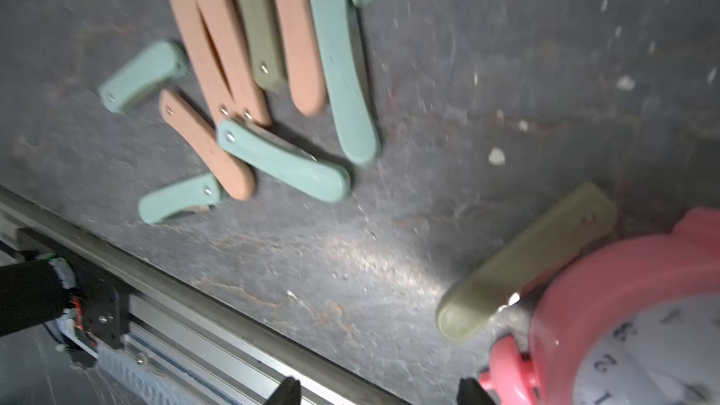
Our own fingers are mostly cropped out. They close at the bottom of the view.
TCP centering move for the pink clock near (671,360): right: 10.4 centimetres, up: 0.4 centimetres
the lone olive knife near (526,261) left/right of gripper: right
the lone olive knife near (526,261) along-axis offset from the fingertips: 5.8 centimetres
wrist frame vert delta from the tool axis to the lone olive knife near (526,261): up: 1.2 centimetres
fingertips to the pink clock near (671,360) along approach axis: 0.9 centimetres
